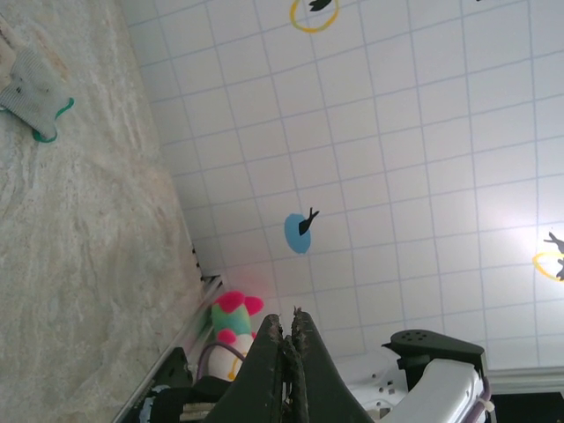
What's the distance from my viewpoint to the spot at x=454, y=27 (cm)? 54.8 centimetres
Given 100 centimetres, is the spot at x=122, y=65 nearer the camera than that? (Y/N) Y
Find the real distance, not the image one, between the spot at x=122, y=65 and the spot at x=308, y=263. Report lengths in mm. 475 millimetres
